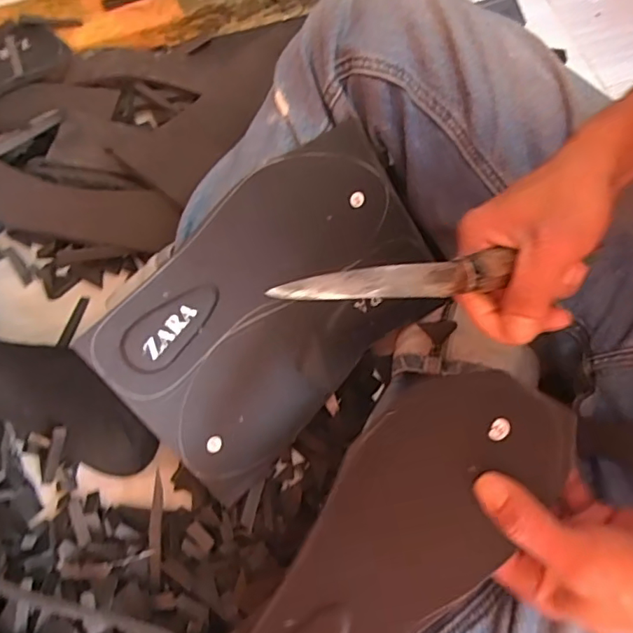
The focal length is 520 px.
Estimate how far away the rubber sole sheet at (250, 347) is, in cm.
40.6
